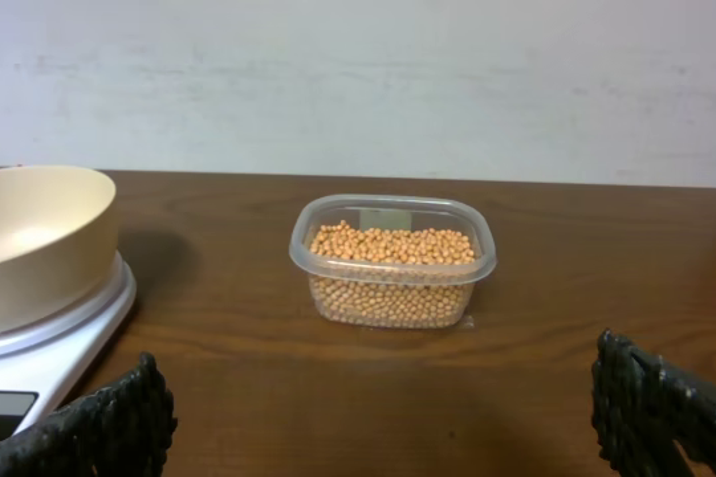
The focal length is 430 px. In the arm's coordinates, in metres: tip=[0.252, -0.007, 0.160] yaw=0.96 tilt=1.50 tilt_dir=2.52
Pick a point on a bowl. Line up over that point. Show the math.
Bowl: at (15, 231)
Where the gripper would land: below the image
Error right in the image ≈ -0.300 m
Error up in the image ≈ 0.256 m
Image right, in the arm's axes = (cos(yaw), sin(yaw)) = (cos(0.96), sin(0.96)) = (0.574, 0.819)
Image up, in the arm's axes = (-sin(yaw), cos(yaw)) = (-0.819, 0.574)
Move = error right × image right + error up × image up = -0.300 × (0.574, 0.819) + 0.256 × (-0.819, 0.574) = (-0.382, -0.099) m
Target = tip + move = (0.252, -0.007) + (-0.382, -0.099) = (-0.130, -0.106) m
Length of the move = √((-0.382)² + (-0.099)²) = 0.395 m
Already lined up (within 0.02 m)? 0.395 ≥ 0.02, so no
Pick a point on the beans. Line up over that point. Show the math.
Beans: at (393, 245)
Where the gripper would land: below the image
Error right in the image ≈ 0.025 m
Error up in the image ≈ 0.251 m
Image right, in the arm's axes = (cos(yaw), sin(yaw)) = (cos(0.96), sin(0.96)) = (0.574, 0.819)
Image up, in the arm's axes = (-sin(yaw), cos(yaw)) = (-0.819, 0.574)
Move = error right × image right + error up × image up = 0.025 × (0.574, 0.819) + 0.251 × (-0.819, 0.574) = (-0.191, 0.165) m
Target = tip + move = (0.252, -0.007) + (-0.191, 0.165) = (0.061, 0.158) m
Length of the move = √((-0.191)² + 0.165²) = 0.252 m
Already lined up (within 0.02 m)? 0.252 ≥ 0.02, so no
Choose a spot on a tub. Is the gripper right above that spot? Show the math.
Tub: at (393, 213)
Where the gripper would land: below the image
Error right in the image ≈ 0.026 m
Error up in the image ≈ 0.292 m
Image right, in the arm's axes = (cos(yaw), sin(yaw)) = (cos(0.96), sin(0.96)) = (0.574, 0.819)
Image up, in the arm's axes = (-sin(yaw), cos(yaw)) = (-0.819, 0.574)
Move = error right × image right + error up × image up = 0.026 × (0.574, 0.819) + 0.292 × (-0.819, 0.574) = (-0.224, 0.189) m
Target = tip + move = (0.252, -0.007) + (-0.224, 0.189) = (0.028, 0.182) m
Length of the move = √((-0.224)² + 0.189²) = 0.293 m
Lined up (within 0.02 m)? 0.293 ≥ 0.02, so no
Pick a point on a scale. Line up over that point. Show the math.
Scale: at (41, 337)
Where the gripper would land: below the image
Error right in the image ≈ -0.218 m
Error up in the image ≈ 0.156 m
Image right, in the arm's axes = (cos(yaw), sin(yaw)) = (cos(0.96), sin(0.96)) = (0.574, 0.819)
Image up, in the arm's axes = (-sin(yaw), cos(yaw)) = (-0.819, 0.574)
Move = error right × image right + error up × image up = -0.218 × (0.574, 0.819) + 0.156 × (-0.819, 0.574) = (-0.253, -0.089) m
Target = tip + move = (0.252, -0.007) + (-0.253, -0.089) = (-0.001, -0.096) m
Length of the move = √((-0.253)² + (-0.089)²) = 0.268 m
Already lined up (within 0.02 m)? 0.268 ≥ 0.02, so no
